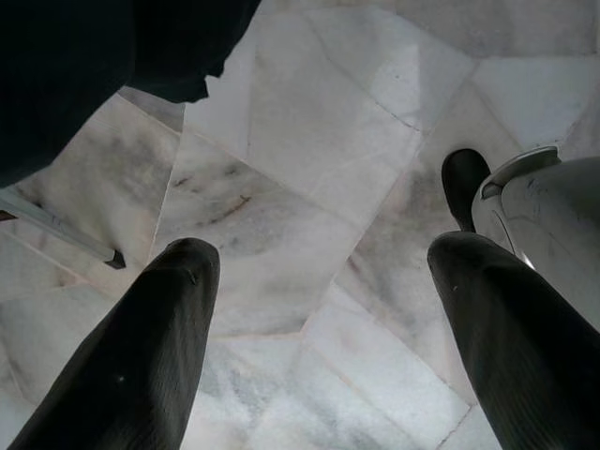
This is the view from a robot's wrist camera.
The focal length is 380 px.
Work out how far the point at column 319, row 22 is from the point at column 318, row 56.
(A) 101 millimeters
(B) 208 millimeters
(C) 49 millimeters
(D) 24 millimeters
C
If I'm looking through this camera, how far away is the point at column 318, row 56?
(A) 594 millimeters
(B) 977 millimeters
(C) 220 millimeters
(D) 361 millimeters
A
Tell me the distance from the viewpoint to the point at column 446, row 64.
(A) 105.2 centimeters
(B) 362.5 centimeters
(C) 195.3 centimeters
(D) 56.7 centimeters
D
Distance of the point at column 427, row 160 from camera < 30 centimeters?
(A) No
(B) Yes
A
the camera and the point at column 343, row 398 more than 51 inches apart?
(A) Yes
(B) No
B
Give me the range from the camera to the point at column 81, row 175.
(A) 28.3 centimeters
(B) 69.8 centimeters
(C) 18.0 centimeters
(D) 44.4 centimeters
B
